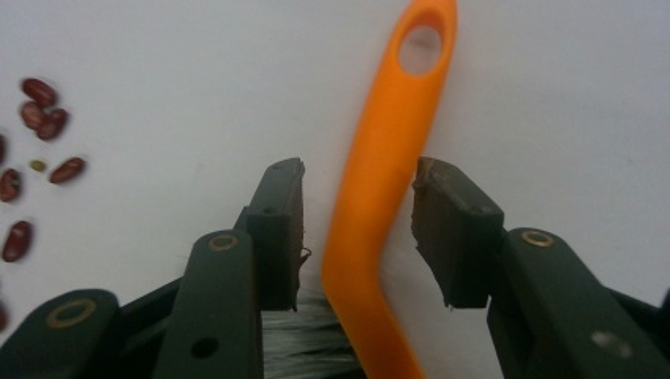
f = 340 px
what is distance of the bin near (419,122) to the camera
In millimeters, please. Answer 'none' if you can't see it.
none
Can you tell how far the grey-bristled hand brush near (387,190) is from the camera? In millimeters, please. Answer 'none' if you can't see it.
Around 116 millimeters.
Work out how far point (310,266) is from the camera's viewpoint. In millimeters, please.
That's 129 millimeters.
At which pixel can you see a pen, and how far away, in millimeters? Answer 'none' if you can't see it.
none
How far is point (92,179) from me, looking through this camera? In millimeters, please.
I'd estimate 139 millimeters.
